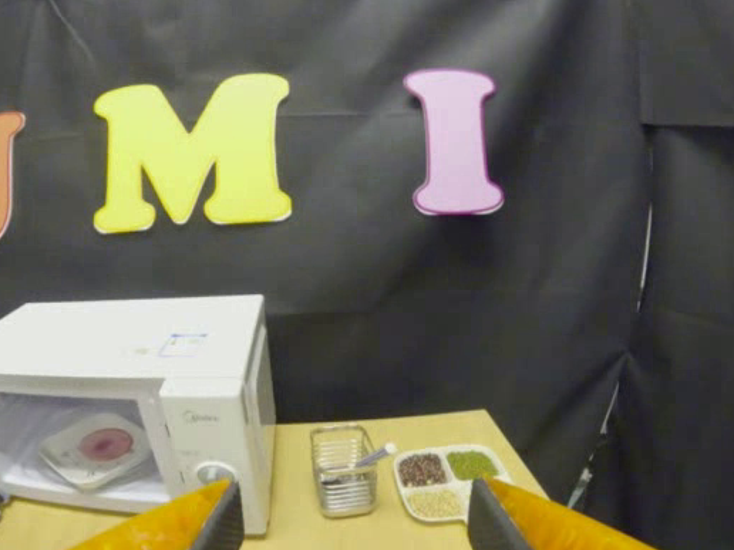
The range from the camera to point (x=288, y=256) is 80.2 cm.
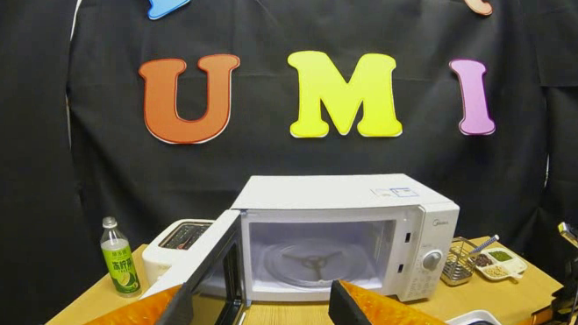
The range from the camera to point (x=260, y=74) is 75.7 cm.
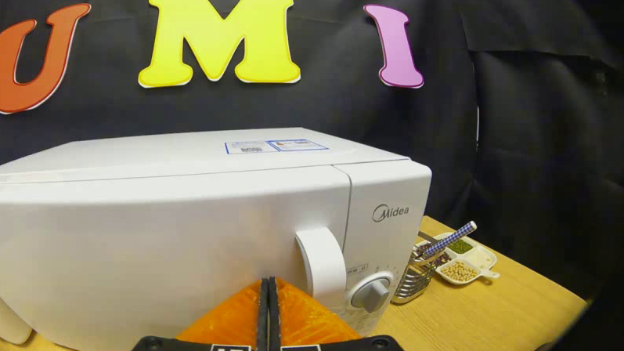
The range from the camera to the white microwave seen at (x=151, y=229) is 10.0 cm.
